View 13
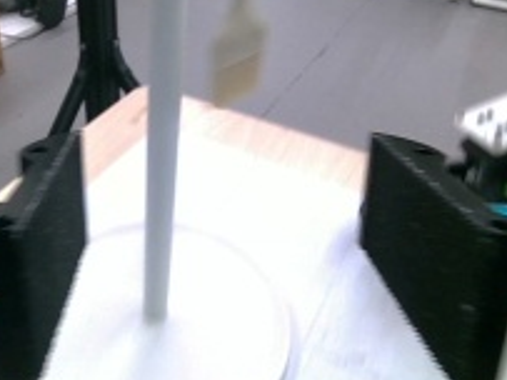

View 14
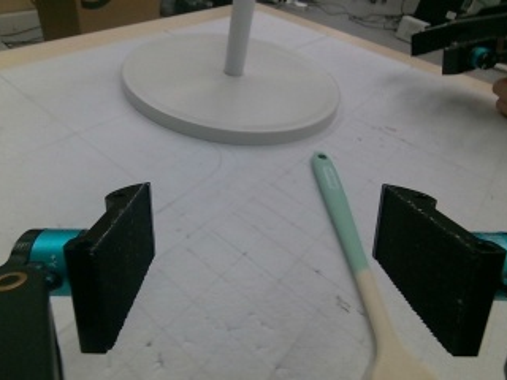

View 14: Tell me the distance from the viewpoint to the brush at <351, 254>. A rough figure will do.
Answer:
0.2 m.
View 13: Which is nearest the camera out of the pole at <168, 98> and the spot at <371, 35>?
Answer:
The pole at <168, 98>.
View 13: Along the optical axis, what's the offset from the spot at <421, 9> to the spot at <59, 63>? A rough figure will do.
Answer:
-0.9 m.
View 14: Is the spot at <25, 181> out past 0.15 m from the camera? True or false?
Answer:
True.
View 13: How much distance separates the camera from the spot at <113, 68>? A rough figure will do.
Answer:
1.4 m.
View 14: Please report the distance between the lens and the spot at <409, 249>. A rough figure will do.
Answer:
0.1 m.
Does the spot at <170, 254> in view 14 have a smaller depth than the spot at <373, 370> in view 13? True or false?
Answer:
True.
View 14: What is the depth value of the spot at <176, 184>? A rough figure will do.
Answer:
0.2 m.
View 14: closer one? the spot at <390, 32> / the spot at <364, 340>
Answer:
The spot at <364, 340>.
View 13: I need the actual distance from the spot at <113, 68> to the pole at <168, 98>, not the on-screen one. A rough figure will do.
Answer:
1.2 m.
